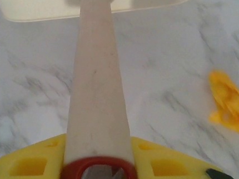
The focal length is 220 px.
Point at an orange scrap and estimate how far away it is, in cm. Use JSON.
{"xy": [229, 103], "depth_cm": 18.4}
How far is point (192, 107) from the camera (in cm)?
21.0
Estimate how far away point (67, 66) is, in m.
0.25
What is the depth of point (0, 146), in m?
0.22
